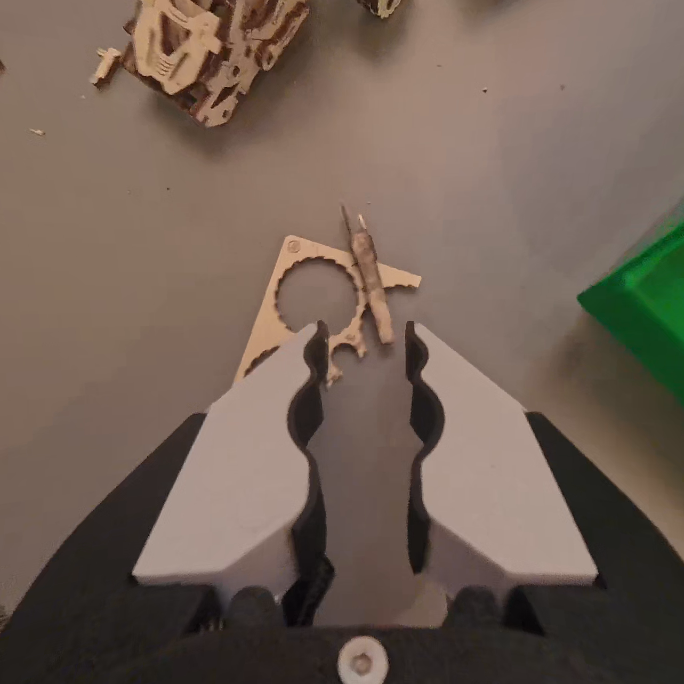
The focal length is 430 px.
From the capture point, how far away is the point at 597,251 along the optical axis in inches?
6.60

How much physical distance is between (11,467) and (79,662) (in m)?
0.145

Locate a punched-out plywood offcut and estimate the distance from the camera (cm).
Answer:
(300,293), 17.1 cm

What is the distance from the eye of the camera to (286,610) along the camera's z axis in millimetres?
153

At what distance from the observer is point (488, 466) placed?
0.254 ft

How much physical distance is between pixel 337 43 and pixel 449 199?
79 millimetres

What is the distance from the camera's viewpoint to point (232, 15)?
0.486 feet

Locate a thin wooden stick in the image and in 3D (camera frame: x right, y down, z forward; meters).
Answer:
[372,284], at (0.012, -0.020, 0.163)

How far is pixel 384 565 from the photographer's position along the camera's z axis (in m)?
0.155

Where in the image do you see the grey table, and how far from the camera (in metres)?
(493, 166), 0.175 metres

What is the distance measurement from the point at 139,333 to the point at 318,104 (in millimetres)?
116

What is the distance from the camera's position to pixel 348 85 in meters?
0.182

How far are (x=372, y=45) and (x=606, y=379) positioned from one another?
0.165 m

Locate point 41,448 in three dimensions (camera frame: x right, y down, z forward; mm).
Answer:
(-112, 41, 166)

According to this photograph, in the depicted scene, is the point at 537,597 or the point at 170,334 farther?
the point at 170,334

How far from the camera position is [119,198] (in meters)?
0.179

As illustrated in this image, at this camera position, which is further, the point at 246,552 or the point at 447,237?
the point at 447,237

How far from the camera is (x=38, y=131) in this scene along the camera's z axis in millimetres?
184

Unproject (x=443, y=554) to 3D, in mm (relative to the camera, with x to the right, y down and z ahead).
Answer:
(17, 35, 68)
